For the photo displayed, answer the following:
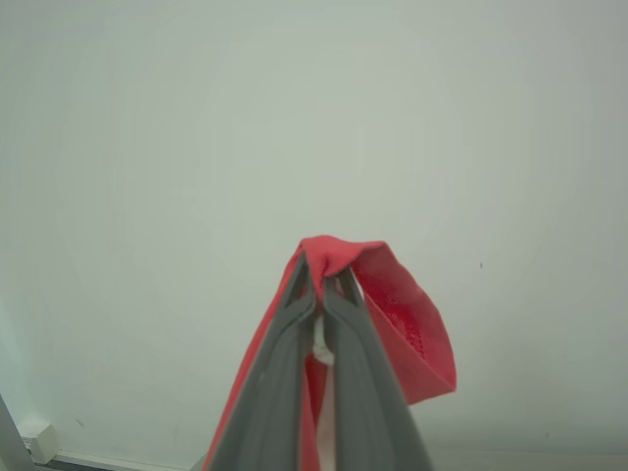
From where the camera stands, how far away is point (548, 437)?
55.1 centimetres

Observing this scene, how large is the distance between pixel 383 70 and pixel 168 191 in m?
0.386

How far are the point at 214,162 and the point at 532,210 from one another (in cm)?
49.9

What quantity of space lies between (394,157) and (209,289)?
15.00 inches

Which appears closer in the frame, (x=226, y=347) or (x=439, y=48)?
(x=439, y=48)

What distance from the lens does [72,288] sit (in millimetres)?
591

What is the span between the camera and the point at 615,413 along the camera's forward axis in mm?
527

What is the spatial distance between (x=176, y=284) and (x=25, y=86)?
422 millimetres

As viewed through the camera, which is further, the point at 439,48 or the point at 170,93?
the point at 170,93

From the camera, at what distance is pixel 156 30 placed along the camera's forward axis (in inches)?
19.07

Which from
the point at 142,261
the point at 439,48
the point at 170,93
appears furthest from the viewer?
the point at 142,261

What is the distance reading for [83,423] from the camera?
65.9 centimetres

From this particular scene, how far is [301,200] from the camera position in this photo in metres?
0.511

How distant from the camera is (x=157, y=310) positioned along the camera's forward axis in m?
0.580

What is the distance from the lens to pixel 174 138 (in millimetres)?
514

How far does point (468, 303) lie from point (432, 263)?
0.093 meters

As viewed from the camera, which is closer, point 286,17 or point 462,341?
point 286,17

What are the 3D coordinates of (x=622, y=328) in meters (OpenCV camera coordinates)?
(0.510, 0.152, 0.494)

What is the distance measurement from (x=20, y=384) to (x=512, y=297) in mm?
1010

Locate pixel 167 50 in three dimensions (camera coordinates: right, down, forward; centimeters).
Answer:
(-22.5, -28.3, 48.9)

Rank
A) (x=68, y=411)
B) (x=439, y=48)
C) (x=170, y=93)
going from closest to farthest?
1. (x=439, y=48)
2. (x=170, y=93)
3. (x=68, y=411)

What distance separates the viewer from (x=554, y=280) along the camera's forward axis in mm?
492

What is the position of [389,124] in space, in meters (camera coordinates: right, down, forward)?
(0.111, -0.164, 0.474)
